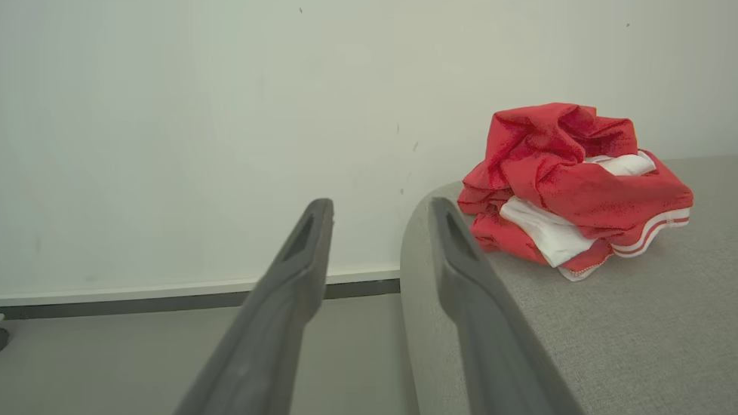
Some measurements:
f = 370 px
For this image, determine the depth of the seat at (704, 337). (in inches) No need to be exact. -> 10 inches.
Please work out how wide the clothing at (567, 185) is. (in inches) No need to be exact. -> 7 inches.
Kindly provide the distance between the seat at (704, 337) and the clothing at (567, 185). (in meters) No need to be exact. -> 0.15 meters.
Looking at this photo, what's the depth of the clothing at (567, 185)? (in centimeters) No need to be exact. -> 31 centimeters.
